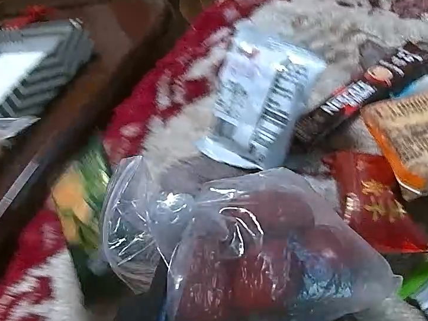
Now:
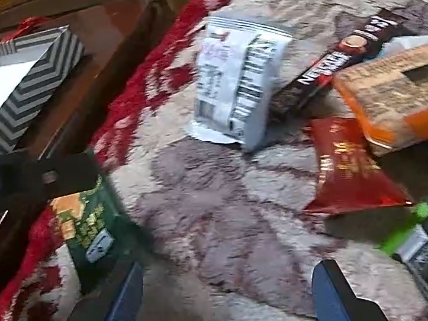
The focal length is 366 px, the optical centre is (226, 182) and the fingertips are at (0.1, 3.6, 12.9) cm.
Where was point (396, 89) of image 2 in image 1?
out of view
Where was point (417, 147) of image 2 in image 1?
out of view
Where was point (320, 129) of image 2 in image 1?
[344, 164]
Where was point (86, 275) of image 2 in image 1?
[89, 287]
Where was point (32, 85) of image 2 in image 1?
[37, 79]
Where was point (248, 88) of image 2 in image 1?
[274, 113]
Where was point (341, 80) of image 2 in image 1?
[372, 116]
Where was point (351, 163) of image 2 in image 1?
[378, 205]
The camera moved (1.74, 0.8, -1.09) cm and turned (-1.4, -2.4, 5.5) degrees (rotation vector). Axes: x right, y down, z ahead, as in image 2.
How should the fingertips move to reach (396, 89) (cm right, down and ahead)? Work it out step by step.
Same point in image 1: out of view, so can't triangulate
Depth ≈ 15.7 cm
Right of the camera ≈ 8.2 cm
Down from the camera ≈ -4.4 cm
Offset = (right, down, depth) - fingertips = (8.2, -4.4, 15.7) - (0.1, 3.6, 12.9) = (8.1, -8.0, 2.8) cm
Is that point where the fingertips would close? no
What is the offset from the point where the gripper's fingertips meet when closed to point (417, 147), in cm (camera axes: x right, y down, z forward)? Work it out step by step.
Same point in image 1: out of view, so can't triangulate
Depth ≈ 16.2 cm
Right of the camera ≈ 9.4 cm
Down from the camera ≈ -1.7 cm
Offset = (right, down, depth) - fingertips = (9.4, -1.7, 16.2) - (0.1, 3.6, 12.9) = (9.3, -5.3, 3.3) cm
Is that point where the fingertips would close? no
